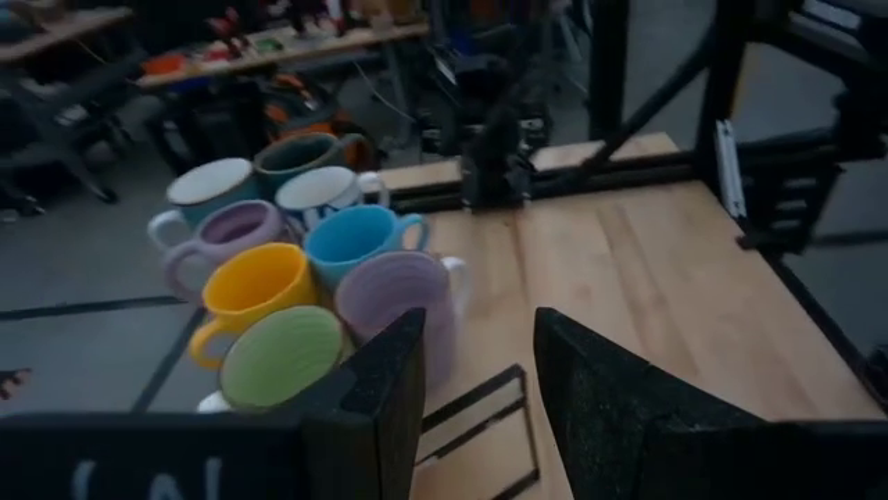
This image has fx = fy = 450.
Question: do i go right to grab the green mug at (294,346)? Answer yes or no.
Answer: no

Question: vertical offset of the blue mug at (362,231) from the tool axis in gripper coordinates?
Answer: down 73 millimeters

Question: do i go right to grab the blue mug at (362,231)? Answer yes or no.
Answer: no

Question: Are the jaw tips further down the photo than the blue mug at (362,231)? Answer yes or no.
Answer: yes

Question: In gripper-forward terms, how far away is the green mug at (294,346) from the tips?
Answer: roughly 173 millimeters

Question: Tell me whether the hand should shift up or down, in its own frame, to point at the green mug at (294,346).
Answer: down

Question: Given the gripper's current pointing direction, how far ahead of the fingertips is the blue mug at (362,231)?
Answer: roughly 320 millimeters

